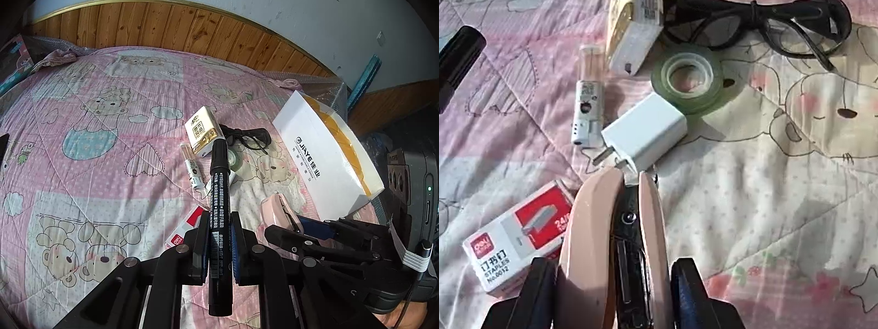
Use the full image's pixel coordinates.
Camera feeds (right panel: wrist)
grip width for the white charger plug at (646, 131) (m): 0.045
camera depth of the white charger plug at (646, 131) (m): 0.222
depth reading for the pink stapler at (615, 255) (m): 0.115
